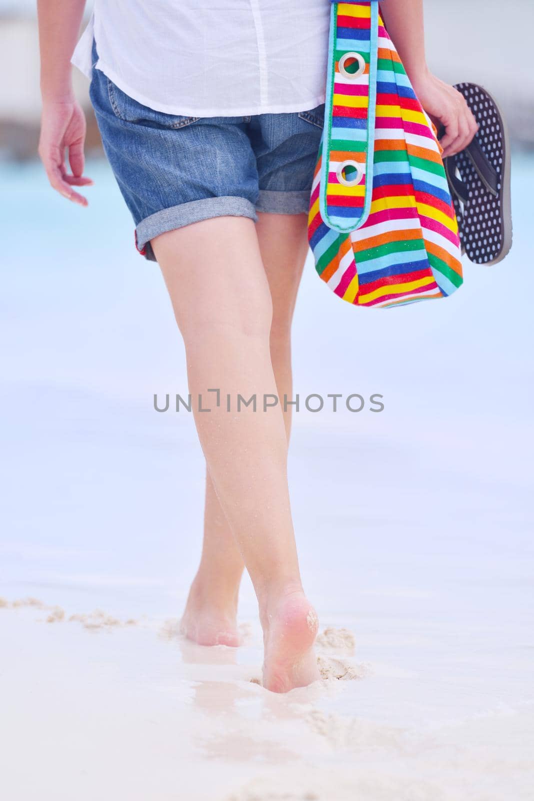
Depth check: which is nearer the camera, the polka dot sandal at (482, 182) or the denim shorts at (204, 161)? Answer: The denim shorts
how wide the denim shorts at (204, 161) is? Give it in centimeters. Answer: Around 28.9 centimeters
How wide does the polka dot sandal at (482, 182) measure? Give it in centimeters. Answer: Around 9.9 centimeters
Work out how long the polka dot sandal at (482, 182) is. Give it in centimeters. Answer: Around 28.6 centimeters
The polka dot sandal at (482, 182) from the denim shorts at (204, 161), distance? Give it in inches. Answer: Around 22.1 inches
